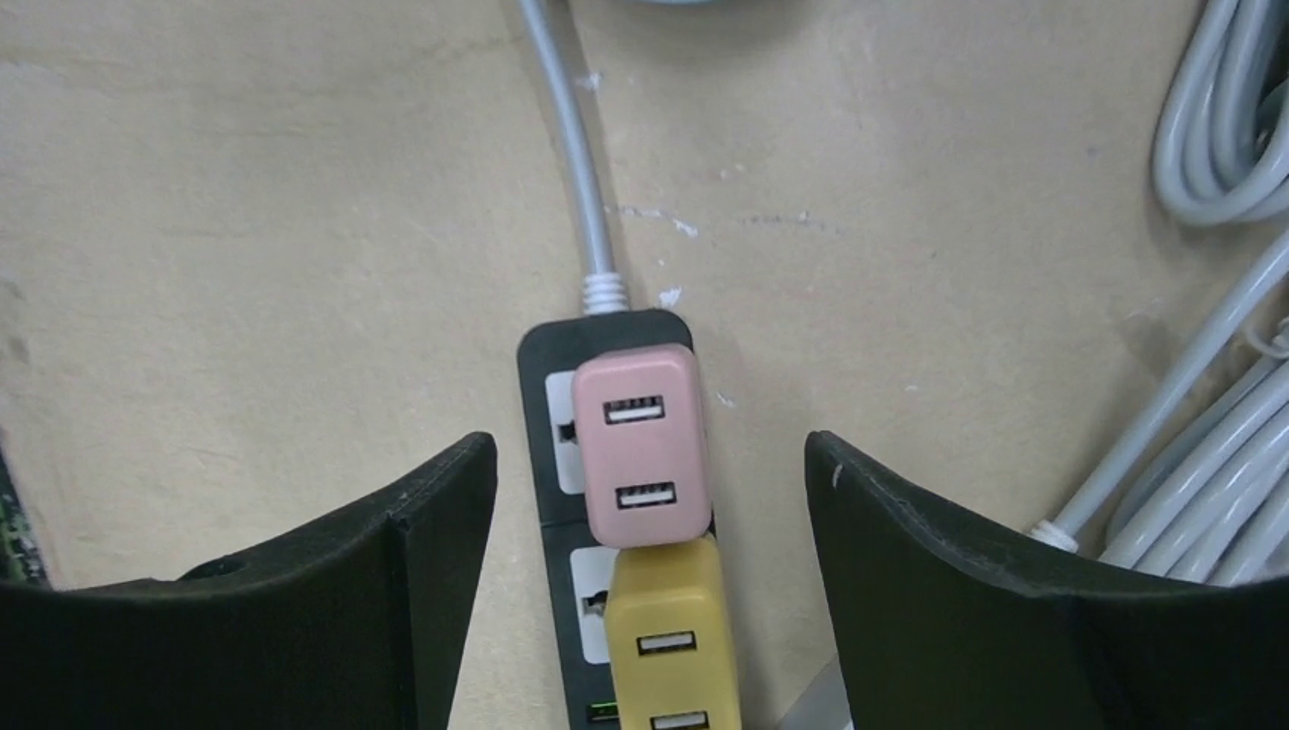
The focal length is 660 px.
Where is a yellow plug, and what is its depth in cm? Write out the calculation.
Position in the image: (665, 612)
Edges: (609, 649), (730, 632)
Apparent span = √((730 − 609)² + (649 − 632)²) = 122 px
Real span ≈ 2.6 cm
Distance = focal length × real span / apparent span = 660 × 2.6 / 122 = 14.1 cm
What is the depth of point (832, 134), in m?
0.203
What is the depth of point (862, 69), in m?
0.202
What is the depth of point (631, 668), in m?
0.140
